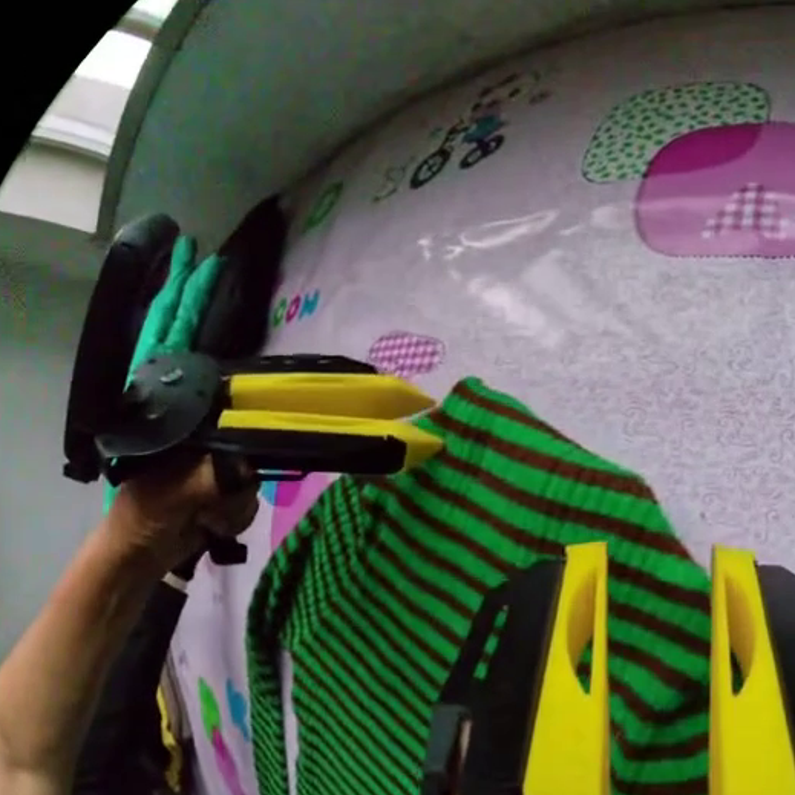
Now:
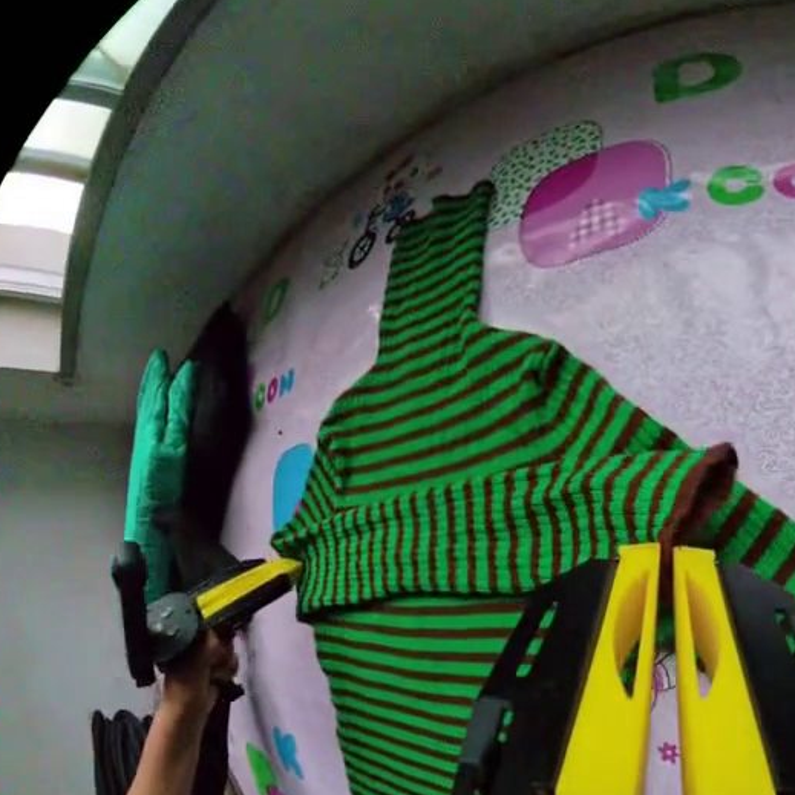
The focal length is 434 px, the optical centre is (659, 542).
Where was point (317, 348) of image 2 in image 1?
[351, 275]
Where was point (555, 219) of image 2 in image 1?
[690, 192]
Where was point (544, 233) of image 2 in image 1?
[671, 206]
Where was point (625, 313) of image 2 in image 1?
[768, 356]
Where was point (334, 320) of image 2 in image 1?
[379, 244]
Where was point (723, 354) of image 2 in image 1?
out of view
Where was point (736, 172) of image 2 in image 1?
out of view
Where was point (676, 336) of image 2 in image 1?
out of view
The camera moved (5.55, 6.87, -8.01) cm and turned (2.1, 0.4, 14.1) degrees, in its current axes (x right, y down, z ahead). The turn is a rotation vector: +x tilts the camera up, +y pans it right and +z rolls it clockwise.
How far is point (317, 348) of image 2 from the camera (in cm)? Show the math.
In image 1: (351, 275)
Lens distortion: too large to triangulate
Estimated depth ≈ 42.8 cm
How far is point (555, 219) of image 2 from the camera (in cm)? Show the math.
In image 1: (690, 192)
Lens distortion: too large to triangulate
Estimated depth ≈ 30.7 cm
